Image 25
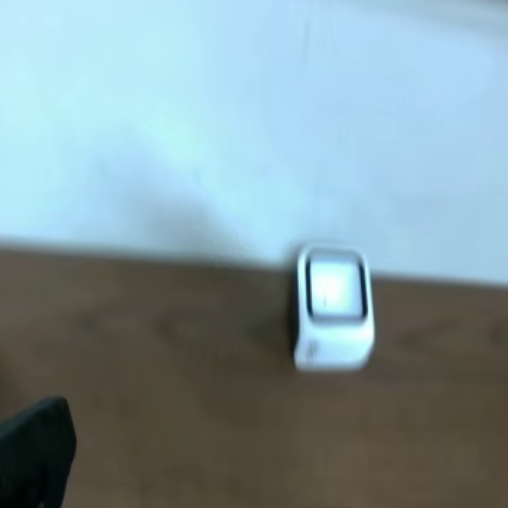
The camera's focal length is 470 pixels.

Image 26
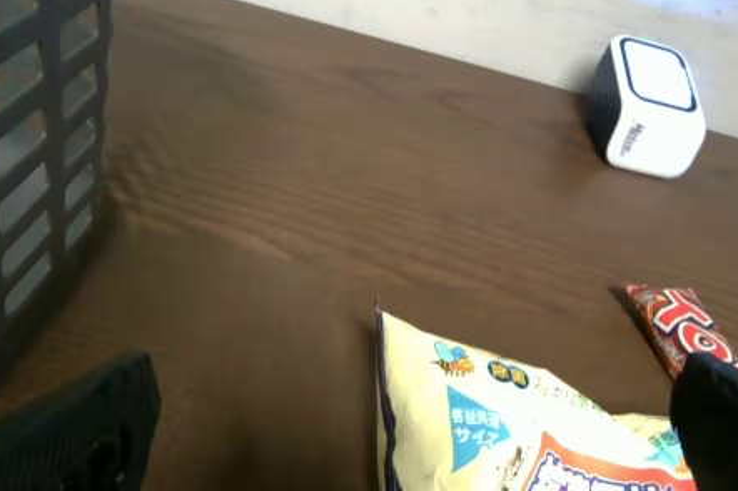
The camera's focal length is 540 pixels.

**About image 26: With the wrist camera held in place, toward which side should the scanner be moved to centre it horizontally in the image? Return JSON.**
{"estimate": "left"}

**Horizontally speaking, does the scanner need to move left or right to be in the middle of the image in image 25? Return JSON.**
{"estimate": "left"}

